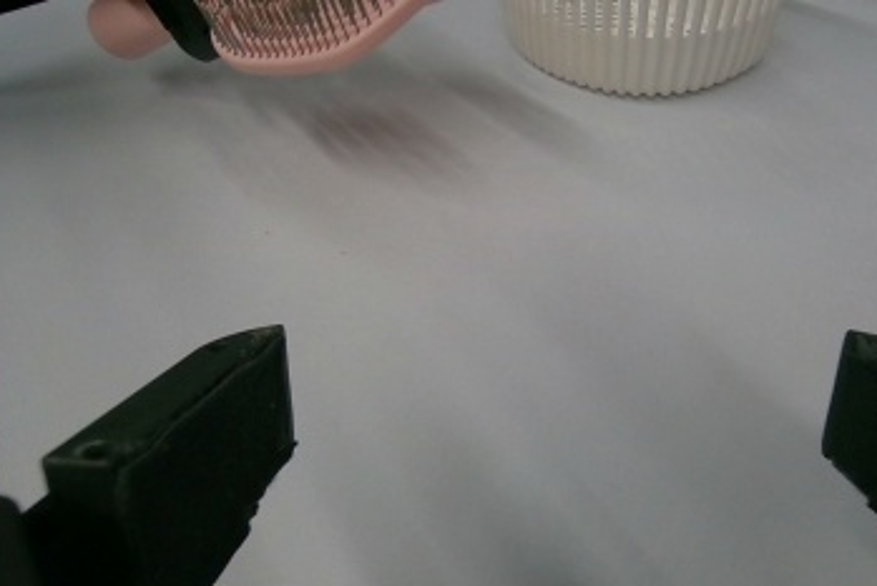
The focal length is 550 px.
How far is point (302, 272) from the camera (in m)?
0.213
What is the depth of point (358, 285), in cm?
20.6
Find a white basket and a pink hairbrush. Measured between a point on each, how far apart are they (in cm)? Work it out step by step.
White basket: pixel (626, 46), depth ≈ 24.7 cm
Pink hairbrush: pixel (270, 36), depth ≈ 21.4 cm
Difference across the image ≈ 14.9 cm
Depth difference = 24.7 − 21.4 = 3.3 cm
Straight-line distance = √(difference across the image² + depth difference²) = √(14.9² + 3.3²) = 15.3 cm
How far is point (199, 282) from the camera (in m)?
0.215
